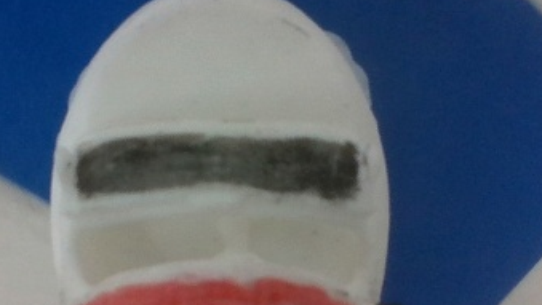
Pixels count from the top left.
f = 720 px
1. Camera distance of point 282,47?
Maybe 11.5 centimetres.
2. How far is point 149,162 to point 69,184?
It's about 1.4 centimetres.
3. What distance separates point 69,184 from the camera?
It's roughly 10.6 centimetres from the lens.
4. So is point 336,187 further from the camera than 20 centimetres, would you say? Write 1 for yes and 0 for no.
0
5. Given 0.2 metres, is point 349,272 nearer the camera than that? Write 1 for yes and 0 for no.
1
